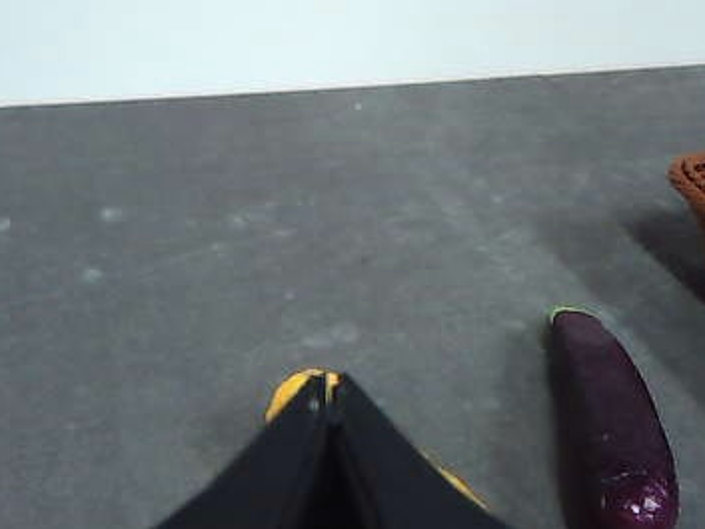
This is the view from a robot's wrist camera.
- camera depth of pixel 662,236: 60.4 centimeters
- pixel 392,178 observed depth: 65.1 centimeters
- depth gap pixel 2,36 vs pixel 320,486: 57.4 centimeters
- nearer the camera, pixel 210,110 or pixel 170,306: pixel 170,306
